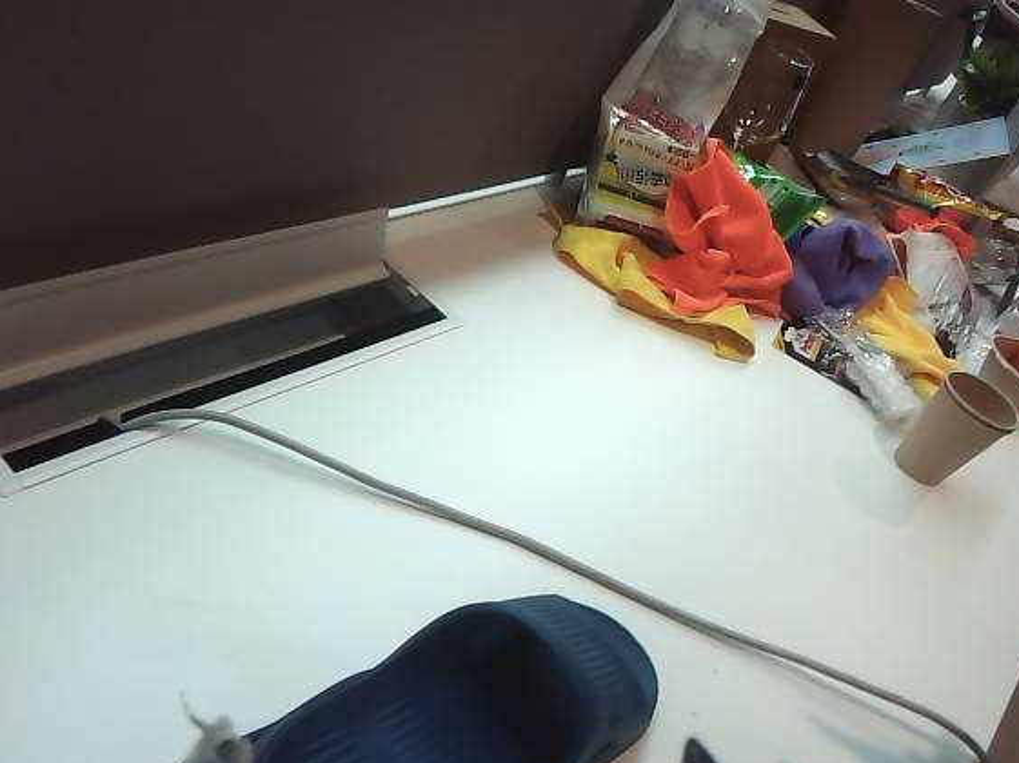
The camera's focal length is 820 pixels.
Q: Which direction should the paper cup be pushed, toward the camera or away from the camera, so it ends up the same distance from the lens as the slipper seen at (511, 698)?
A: toward the camera
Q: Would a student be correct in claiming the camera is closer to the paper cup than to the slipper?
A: no
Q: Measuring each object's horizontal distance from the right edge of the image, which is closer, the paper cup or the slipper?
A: the paper cup
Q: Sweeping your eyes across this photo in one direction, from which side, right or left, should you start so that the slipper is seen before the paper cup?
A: left
